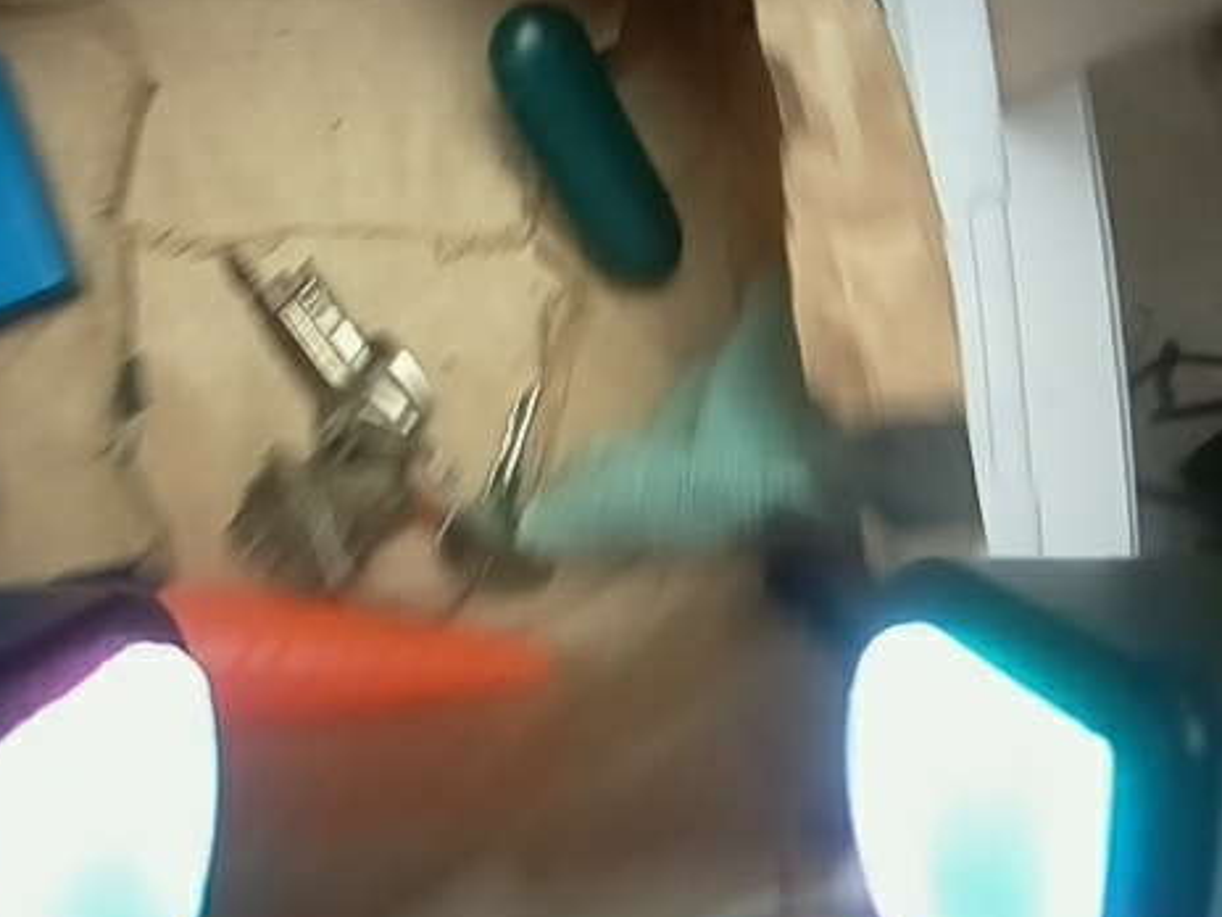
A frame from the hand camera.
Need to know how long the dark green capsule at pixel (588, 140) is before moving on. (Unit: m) around 0.074 m
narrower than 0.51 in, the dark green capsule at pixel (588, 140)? no
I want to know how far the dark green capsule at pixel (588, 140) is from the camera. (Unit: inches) around 8.1 in
